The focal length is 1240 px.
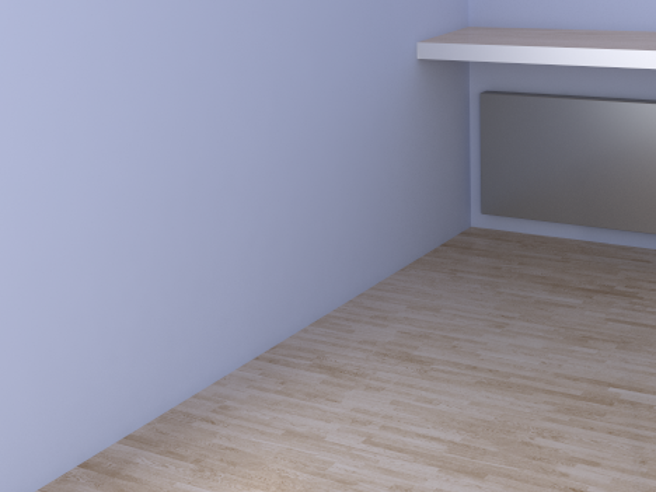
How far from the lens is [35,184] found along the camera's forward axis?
300cm

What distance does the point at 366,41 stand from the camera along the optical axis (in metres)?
4.32

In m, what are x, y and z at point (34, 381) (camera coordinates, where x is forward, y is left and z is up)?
(3.08, 0.73, -0.34)

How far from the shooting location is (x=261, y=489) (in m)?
3.12

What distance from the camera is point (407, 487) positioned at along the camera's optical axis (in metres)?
3.12

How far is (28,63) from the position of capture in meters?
2.92

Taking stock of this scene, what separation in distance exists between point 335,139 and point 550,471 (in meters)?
1.48

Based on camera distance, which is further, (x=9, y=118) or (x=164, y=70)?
(x=164, y=70)

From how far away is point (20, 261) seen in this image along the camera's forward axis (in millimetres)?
2986

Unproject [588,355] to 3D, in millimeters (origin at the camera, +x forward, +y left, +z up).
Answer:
(3890, -793, -332)

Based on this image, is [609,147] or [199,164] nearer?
[199,164]

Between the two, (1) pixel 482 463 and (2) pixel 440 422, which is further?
(2) pixel 440 422

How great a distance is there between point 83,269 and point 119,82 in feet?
1.64

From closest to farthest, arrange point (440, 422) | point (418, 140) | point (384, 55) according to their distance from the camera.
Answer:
point (440, 422), point (384, 55), point (418, 140)

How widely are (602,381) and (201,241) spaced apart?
1.23 meters

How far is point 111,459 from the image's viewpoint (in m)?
3.30

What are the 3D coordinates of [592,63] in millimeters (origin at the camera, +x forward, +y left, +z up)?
(4329, -911, 631)

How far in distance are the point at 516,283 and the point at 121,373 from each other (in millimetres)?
1720

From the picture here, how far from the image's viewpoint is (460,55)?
15.0ft

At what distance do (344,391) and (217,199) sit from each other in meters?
0.67

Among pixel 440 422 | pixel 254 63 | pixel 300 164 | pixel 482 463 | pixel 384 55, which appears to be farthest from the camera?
pixel 384 55

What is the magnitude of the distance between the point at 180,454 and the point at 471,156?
2.30 meters

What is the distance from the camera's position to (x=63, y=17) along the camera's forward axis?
9.86 feet
